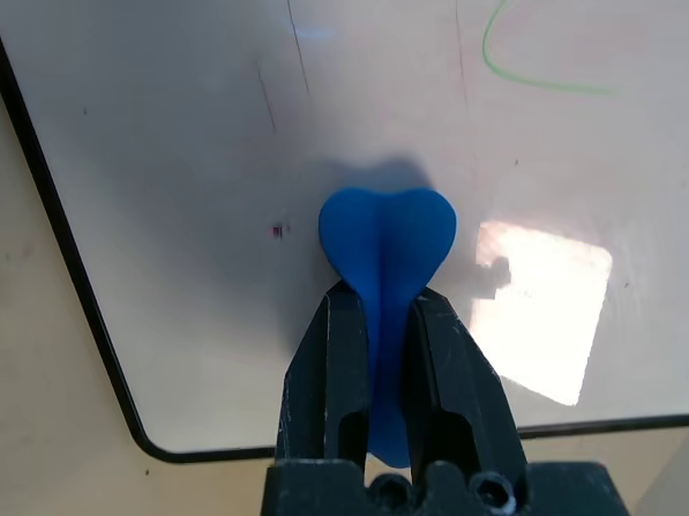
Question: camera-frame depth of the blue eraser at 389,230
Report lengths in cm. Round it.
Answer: Roughly 11 centimeters.

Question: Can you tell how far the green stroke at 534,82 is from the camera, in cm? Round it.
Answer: Roughly 11 centimeters.

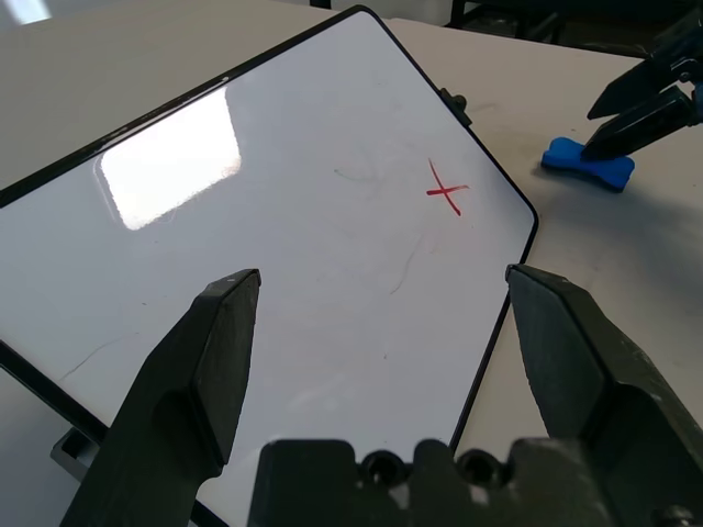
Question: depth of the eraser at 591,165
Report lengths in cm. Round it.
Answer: Roughly 36 centimeters.

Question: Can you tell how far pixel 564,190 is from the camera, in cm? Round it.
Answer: Roughly 36 centimeters.

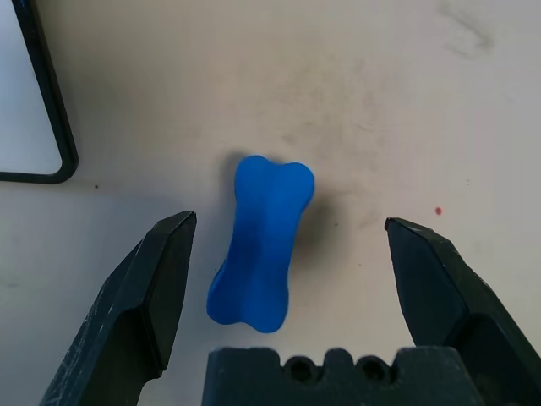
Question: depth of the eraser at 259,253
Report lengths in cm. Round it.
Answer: Roughly 12 centimeters.

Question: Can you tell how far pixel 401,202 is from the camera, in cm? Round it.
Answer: Roughly 14 centimeters.

